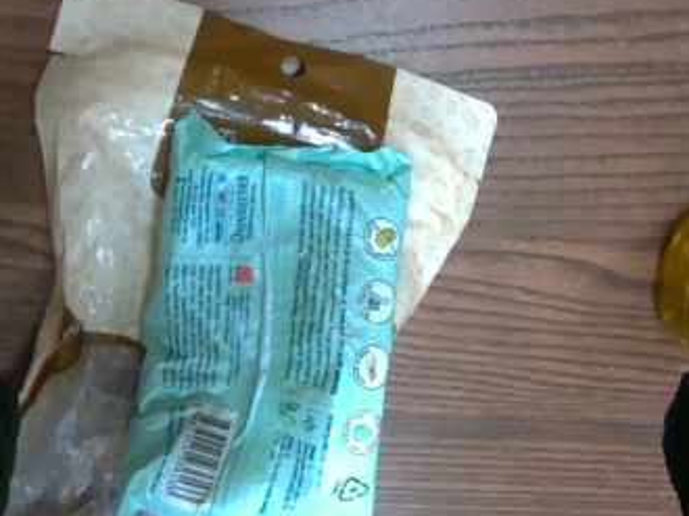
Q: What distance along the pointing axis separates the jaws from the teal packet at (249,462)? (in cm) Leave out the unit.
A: 6.8
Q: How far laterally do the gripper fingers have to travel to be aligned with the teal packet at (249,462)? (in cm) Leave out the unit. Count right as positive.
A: -2.3
